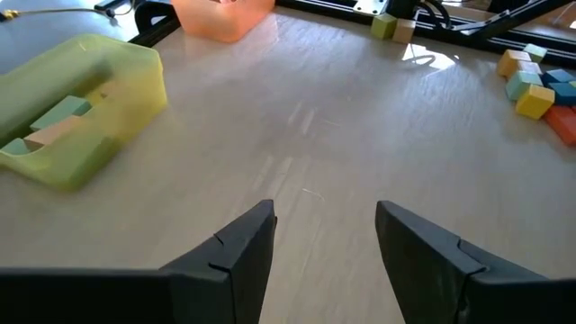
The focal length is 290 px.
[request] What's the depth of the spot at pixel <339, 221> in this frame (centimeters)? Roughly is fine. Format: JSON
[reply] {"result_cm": 29}
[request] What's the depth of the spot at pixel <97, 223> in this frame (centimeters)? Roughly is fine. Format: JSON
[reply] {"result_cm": 28}
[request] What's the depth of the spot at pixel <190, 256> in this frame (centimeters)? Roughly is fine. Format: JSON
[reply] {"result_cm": 7}
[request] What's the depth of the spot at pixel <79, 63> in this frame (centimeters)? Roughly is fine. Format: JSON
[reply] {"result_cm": 37}
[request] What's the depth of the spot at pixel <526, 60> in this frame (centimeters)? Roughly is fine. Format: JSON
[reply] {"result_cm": 43}
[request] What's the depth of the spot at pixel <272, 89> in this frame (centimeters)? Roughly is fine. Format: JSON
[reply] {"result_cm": 42}
